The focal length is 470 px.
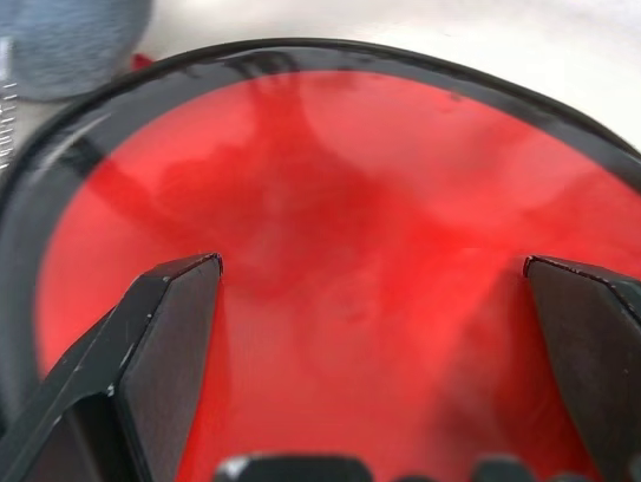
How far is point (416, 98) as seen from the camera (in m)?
0.149

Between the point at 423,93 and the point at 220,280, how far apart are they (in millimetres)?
91

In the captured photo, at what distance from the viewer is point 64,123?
0.127 metres

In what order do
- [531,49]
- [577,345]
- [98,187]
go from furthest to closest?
[531,49]
[98,187]
[577,345]

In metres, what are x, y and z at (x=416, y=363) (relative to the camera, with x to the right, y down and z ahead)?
(0.021, 0.026, 0.100)

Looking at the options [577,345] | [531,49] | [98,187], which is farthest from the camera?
[531,49]

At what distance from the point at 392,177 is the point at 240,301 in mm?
55

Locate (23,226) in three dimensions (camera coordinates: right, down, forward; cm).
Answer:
(-6.7, -0.3, 10.6)

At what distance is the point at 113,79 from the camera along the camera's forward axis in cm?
14.5

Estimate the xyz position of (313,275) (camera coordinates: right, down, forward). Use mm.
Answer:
(-2, 8, 113)

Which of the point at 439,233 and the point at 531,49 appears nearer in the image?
the point at 439,233

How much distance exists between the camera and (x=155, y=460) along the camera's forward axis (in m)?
0.067

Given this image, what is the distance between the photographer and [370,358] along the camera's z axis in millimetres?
100

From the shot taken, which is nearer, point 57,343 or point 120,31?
point 57,343

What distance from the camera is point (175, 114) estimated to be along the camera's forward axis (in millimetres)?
135

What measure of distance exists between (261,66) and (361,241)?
70 mm

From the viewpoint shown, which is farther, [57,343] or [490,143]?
[490,143]

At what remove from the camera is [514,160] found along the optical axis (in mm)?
135

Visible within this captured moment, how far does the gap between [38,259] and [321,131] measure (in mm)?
81

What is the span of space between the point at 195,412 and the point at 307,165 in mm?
71

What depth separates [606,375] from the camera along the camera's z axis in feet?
0.235

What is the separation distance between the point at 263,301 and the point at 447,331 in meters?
0.042

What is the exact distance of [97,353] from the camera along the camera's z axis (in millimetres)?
62
